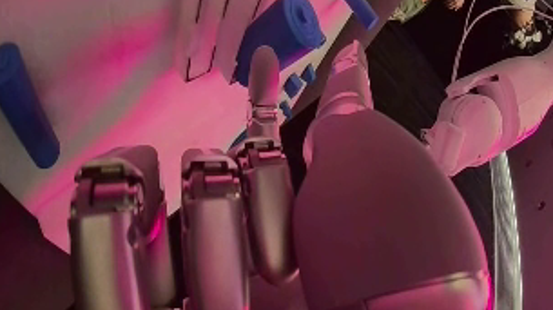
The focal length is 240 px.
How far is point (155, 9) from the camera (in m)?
0.094
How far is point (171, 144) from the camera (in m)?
0.187
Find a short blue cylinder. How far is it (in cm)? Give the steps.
Position in the image: (281, 28)
Opposite edges: (254, 21), (292, 62)
Apparent size = √((292 - 254)² + (62 - 21)²) = 56 px
Physical size ≈ 2.8 cm
Distance = focal length · physical size / apparent size = 240 · 2.8 / 56 = 12.0 cm
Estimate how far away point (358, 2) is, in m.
0.220
